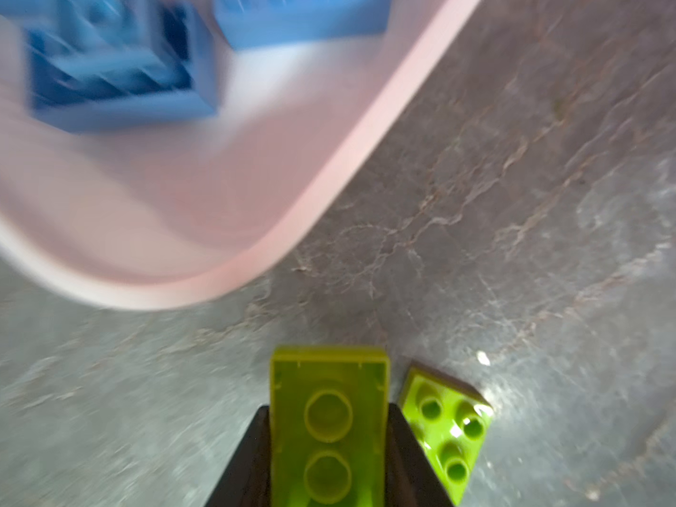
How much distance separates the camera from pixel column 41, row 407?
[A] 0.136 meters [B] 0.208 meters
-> [A]
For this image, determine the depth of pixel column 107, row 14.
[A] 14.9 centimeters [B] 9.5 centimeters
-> [B]
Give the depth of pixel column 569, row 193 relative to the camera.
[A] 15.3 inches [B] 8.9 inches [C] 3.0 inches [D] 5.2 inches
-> [D]
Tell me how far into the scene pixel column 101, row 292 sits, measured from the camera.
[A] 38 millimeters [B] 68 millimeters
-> [B]
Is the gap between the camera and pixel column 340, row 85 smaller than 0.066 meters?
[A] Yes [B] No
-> [B]
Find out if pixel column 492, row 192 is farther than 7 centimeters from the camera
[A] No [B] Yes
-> [B]
